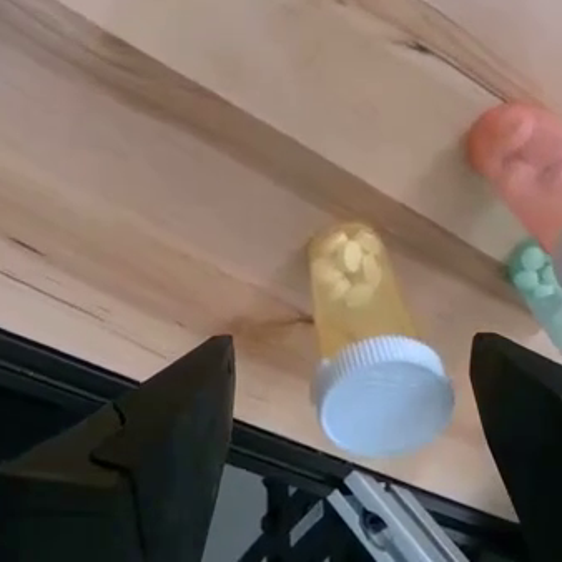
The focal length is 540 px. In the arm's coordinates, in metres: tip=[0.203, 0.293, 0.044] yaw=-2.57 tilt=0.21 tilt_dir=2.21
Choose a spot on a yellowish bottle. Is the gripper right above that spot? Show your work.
Yellowish bottle: at (383, 394)
Going straight down, the gripper lands at: (362, 352)
Gap right in the picture: about 0.004 m
Gap up in the picture: about -0.004 m
Picture right, in the arm's axes = (cos(yaw), sin(yaw)) = (cos(-2.57), sin(-2.57)) = (-0.841, -0.541)
Picture up, in the arm's axes = (-sin(yaw), cos(yaw)) = (0.541, -0.841)
Move = gap right * picture right + gap up * picture up = 0.004 * (-0.841, -0.541) + (-0.004) * (0.541, -0.841) = (-0.006, 0.001) m
Target = tip + move = (0.203, 0.293) + (-0.006, 0.001) = (0.197, 0.294) m
Length of the move = sqrt((-0.006)^2 + 0.001^2) = 0.006 m
Lined up (within 0.02 m)? 0.006 < 0.02, so yes
